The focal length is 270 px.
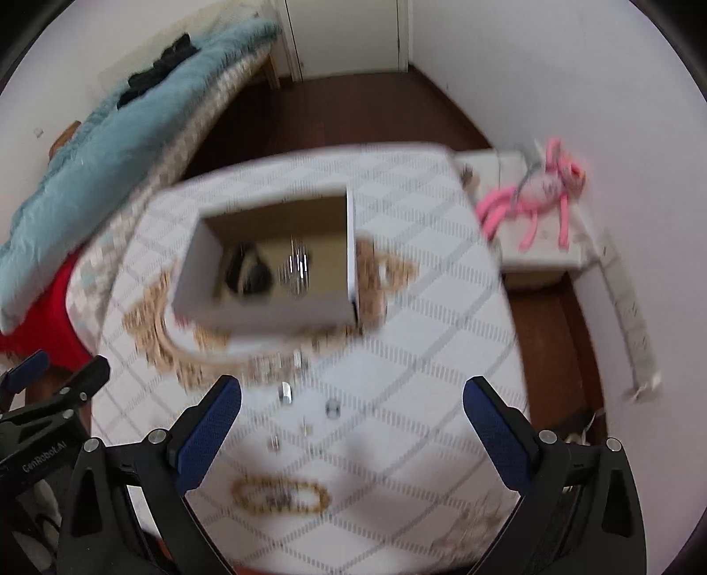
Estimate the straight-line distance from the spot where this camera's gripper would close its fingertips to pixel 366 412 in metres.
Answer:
0.122

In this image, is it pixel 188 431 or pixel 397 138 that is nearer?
pixel 188 431

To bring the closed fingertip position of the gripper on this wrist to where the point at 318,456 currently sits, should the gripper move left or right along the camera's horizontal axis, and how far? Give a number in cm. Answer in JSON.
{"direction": "left", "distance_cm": 3.1}

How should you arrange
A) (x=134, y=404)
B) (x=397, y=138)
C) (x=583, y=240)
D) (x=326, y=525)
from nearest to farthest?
(x=326, y=525) → (x=134, y=404) → (x=583, y=240) → (x=397, y=138)

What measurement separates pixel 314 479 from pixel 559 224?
814mm

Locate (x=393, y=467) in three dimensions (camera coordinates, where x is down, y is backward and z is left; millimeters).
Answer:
(148, -208, -37)

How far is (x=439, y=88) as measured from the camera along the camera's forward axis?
1257mm

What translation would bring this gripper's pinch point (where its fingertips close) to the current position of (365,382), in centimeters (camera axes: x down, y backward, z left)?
(3.9, -11.5, -1.1)

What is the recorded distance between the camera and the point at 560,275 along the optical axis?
24.38 inches

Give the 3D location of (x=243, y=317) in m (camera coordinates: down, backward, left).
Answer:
(0.015, -0.239, 0.101)

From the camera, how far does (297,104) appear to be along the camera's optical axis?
138.2 centimetres

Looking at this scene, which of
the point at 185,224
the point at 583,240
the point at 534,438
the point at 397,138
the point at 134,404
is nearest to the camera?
the point at 534,438

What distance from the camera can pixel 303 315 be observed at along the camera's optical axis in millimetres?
237

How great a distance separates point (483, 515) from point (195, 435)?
0.260 metres

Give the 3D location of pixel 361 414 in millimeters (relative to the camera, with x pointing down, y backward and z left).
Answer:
(103, -232, -9)

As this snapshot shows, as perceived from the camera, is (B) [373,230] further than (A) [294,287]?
Yes

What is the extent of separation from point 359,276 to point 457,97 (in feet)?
4.752

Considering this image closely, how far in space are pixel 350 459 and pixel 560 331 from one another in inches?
30.97

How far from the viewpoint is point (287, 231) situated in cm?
30.5

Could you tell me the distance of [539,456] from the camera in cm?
5.6

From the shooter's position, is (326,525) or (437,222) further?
(437,222)

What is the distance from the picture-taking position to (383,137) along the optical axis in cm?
112.3

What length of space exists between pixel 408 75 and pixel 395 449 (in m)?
2.323

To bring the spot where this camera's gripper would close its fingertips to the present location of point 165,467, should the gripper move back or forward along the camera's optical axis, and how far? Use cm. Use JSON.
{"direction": "back", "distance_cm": 7.9}

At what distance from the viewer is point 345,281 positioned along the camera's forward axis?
0.289 meters

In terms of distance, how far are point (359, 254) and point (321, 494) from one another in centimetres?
25.2

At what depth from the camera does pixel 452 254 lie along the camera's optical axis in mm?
295
